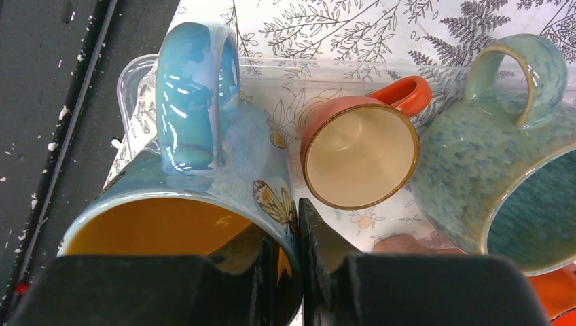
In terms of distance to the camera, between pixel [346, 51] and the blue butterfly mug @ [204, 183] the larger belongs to pixel [346, 51].
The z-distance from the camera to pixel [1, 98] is 17 cm.
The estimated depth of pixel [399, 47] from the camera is 19 cm.
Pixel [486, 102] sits 17 cm from the camera.
